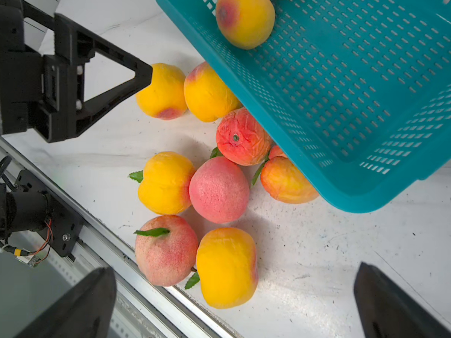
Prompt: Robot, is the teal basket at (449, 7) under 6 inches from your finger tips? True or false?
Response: false

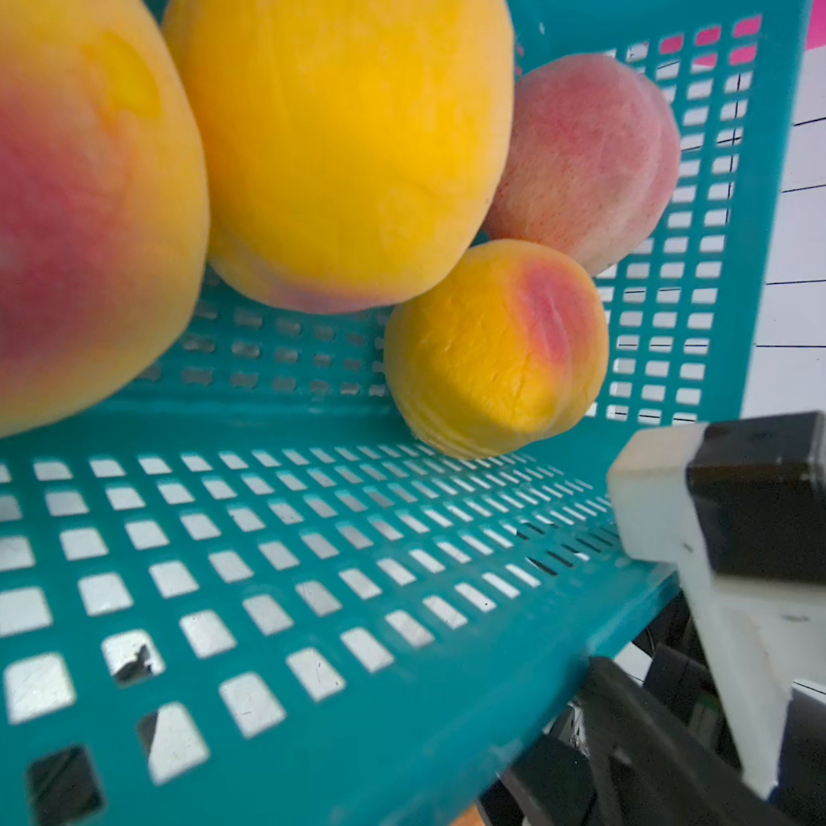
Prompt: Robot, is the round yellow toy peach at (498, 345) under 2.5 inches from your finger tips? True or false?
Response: false

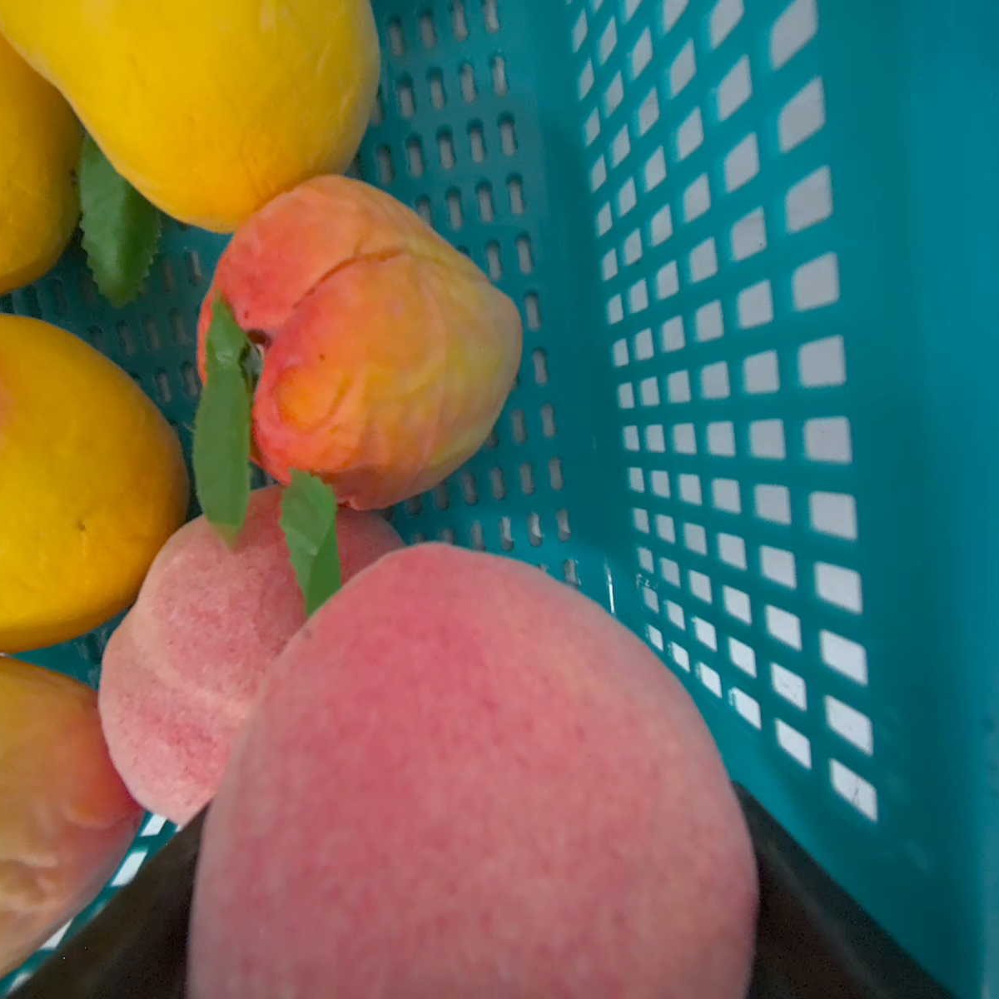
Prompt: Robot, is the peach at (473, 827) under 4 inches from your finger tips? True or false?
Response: true

